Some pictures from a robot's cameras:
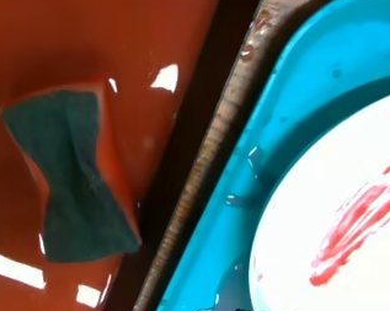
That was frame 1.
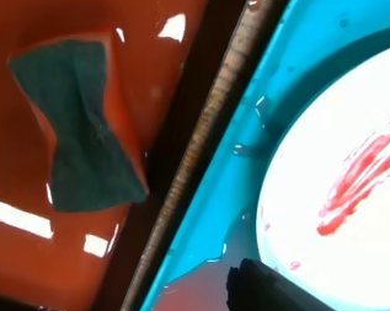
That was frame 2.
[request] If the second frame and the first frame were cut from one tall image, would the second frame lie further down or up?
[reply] down
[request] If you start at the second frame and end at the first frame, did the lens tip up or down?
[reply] up
